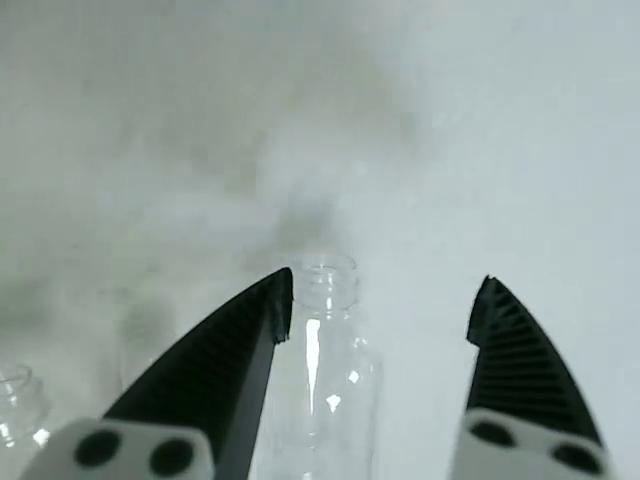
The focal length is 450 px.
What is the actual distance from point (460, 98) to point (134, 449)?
148mm

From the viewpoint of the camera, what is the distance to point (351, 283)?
16.9 cm

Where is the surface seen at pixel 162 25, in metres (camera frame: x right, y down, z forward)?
(-0.043, -0.060, 0.130)

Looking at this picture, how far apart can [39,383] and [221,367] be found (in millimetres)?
86

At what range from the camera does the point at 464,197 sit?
0.572 feet

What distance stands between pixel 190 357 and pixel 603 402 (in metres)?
0.224

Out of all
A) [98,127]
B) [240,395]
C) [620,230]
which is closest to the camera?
[240,395]

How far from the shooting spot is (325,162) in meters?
0.154

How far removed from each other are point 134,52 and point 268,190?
5.6 centimetres

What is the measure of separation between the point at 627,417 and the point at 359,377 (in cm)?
16.3

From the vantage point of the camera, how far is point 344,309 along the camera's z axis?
0.171 meters

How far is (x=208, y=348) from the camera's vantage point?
0.103 metres

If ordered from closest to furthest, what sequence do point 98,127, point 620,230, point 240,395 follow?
point 240,395, point 98,127, point 620,230

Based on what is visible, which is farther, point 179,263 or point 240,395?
point 179,263

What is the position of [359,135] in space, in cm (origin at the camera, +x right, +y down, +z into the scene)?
(1.6, -3.4, 15.5)

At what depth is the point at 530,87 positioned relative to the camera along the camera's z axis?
0.560 ft

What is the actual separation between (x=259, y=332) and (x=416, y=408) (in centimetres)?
11.2

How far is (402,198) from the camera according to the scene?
166 millimetres

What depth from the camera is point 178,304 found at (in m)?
0.152

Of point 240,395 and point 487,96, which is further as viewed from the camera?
point 487,96

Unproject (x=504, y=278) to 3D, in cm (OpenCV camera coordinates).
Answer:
(7.9, 1.8, 18.9)

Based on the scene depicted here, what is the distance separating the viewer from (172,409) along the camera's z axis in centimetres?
8.4
